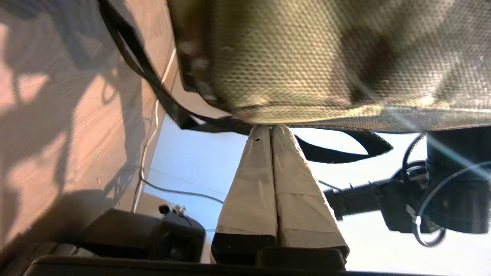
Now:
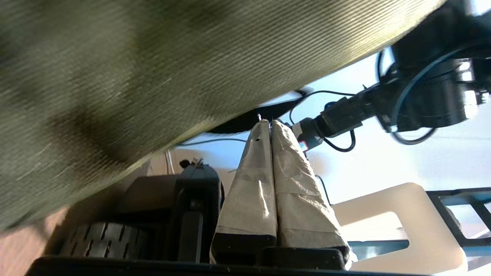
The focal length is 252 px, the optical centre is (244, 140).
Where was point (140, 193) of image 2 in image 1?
[113, 226]
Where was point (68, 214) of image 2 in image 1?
[36, 225]
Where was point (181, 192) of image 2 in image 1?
[165, 234]
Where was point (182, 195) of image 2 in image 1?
[165, 239]
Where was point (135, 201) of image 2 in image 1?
[106, 233]
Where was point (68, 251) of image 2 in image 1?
[19, 269]
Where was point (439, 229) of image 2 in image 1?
out of view
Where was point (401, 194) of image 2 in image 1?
out of view
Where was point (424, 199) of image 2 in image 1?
out of view
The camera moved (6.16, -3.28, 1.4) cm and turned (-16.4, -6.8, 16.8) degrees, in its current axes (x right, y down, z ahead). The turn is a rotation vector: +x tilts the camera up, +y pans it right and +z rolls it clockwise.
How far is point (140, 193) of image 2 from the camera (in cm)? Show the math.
In image 1: (113, 226)
Lens distortion: small
Corrected for the turn = (113, 226) rotated by (16.4, 6.8, -16.8) degrees = (173, 175)
Disparity in x = 173 − 140 = 33 px
Pixels from centre = 173 − 244 = -71 px
Depth = (focal length × move right − pixels from centre × move ahead) ÷ disparity = (252 × 6.16 − (-71) × 1.4) ÷ 33 = (1552.32 − (-99.4)) ÷ 33 = 1651.72 ÷ 33 = 50.1 cm
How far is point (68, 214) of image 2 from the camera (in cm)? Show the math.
In image 1: (36, 225)
Lens distortion: small
Corrected for the turn = (36, 225) rotated by (16.4, 6.8, -16.8) degrees = (113, 191)
Disparity in x = 113 − 68 = 45 px
Pixels from centre = 113 − 244 = -131 px
Depth = (focal length × move right − pixels from centre × move ahead) ÷ disparity = (252 × 6.16 − (-131) × 1.4) ÷ 45 = (1552.32 − (-183.4)) ÷ 45 = 1735.72 ÷ 45 = 38.6 cm
